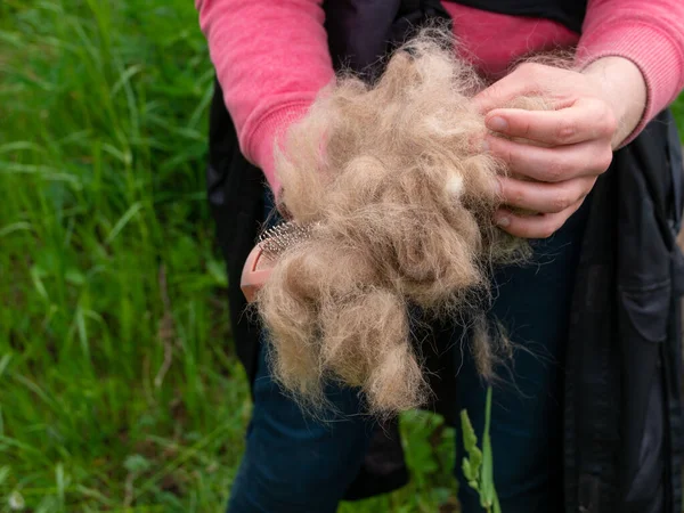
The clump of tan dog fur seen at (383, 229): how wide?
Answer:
14.4 cm
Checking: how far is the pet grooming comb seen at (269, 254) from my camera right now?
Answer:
74.5 cm
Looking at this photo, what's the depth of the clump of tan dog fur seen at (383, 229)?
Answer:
68.5 cm
